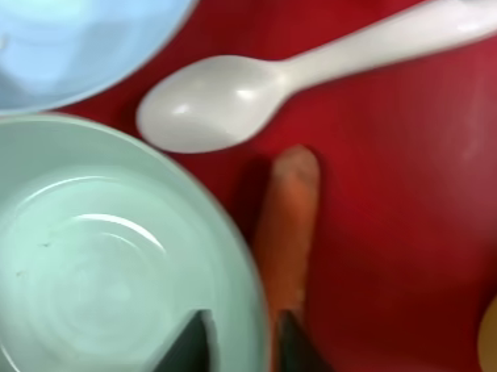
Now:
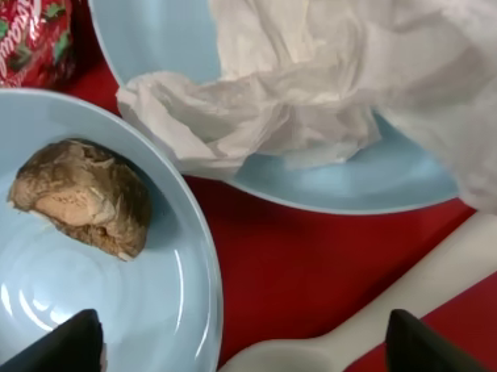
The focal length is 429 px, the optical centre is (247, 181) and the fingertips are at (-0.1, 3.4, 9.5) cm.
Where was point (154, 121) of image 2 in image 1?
out of view
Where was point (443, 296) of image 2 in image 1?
[391, 55]
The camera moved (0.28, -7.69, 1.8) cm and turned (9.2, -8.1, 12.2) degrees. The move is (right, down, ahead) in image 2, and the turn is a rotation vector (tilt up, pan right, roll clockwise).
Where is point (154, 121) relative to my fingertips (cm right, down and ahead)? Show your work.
Match in image 1: out of view, so can't triangulate
Depth ≈ 12.0 cm
Right of the camera = (x − centre x) × depth / focal length = (154 − 247) × 12.0 / 429 = -2.6 cm
Down from the camera = (y − centre y) × depth / focal length = (121 − 181) × 12.0 / 429 = -1.7 cm
From the fingertips = (right, down, depth) − fingertips = (-2.6, -1.7, 12.0) − (-0.1, 3.4, 9.5) = (-2.5, -5.1, 2.5) cm
Is that point where the fingertips would close? no
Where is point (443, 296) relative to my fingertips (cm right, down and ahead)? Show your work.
Match in image 1: (391, 55)
Lens distortion: small
With the camera's turn undone = (391, 55) rotated by (-9.2, 8.1, -12.2) degrees = (431, 88)
Parallax in y = 88 − 296 = -208 px
Pixels from centre = 88 − 181 = -93 px
Depth = (focal length × move down − pixels from centre × move ahead) / parallax = (429 × (-7.69) − (-93) × 1.8) / (-208) = (-3299.01 − (-167.4)) / (-208) = -3131.61 / (-208) = 15.1 cm
Right of the camera = (x − centre x) × depth / focal length = (443 − 247) × 15.1 / 429 = 6.9 cm
Down from the camera = (y − centre y) × depth / focal length = (296 − 181) × 15.1 / 429 = 4.0 cm
From the fingertips = (right, down, depth) − fingertips = (6.9, 4.0, 15.1) − (-0.1, 3.4, 9.5) = (7.0, 0.6, 5.6) cm
Is that point where the fingertips would close? no
